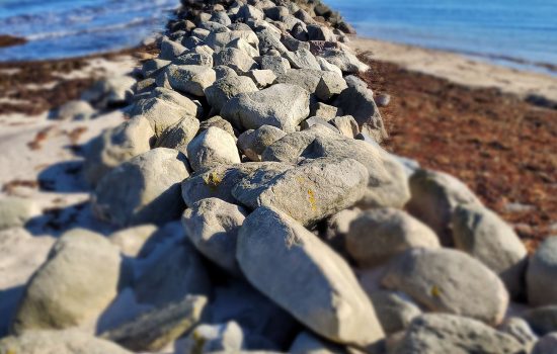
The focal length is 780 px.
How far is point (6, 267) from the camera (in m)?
2.494
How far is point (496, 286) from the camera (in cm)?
298.4
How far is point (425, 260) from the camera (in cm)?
301.8
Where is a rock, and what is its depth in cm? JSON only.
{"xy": [310, 281], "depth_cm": 302.0}
